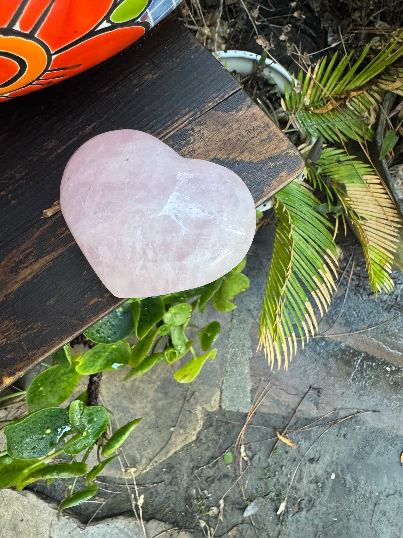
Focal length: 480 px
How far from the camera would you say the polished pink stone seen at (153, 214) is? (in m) It's roughly 0.268 m from the lens.
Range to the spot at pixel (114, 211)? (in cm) It's roughly 26.7 cm from the lens.
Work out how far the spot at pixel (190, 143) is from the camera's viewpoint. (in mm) 306 mm, roughly.
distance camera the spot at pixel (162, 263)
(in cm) About 27.4 cm.
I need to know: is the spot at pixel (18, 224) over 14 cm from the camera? Yes.
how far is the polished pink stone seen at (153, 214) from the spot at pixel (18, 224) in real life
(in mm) Approximately 91 mm.
